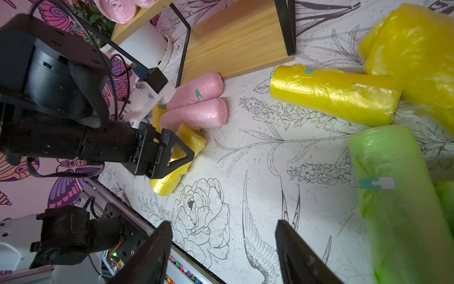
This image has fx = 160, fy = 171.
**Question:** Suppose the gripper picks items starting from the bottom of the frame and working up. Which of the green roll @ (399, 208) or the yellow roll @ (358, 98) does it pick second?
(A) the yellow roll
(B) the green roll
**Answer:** (A) the yellow roll

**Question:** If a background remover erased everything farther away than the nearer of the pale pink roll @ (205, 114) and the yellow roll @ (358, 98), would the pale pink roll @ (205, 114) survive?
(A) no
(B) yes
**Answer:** (A) no

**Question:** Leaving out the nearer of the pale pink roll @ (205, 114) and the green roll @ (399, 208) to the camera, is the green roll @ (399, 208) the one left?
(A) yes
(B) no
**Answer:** (B) no

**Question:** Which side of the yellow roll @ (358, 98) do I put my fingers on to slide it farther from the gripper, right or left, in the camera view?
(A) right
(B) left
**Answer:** (B) left

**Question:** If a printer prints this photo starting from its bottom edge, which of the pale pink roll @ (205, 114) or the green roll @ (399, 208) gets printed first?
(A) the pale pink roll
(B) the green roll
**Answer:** (B) the green roll

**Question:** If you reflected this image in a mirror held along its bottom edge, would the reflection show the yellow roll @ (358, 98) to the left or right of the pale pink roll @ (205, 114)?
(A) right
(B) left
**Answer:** (A) right

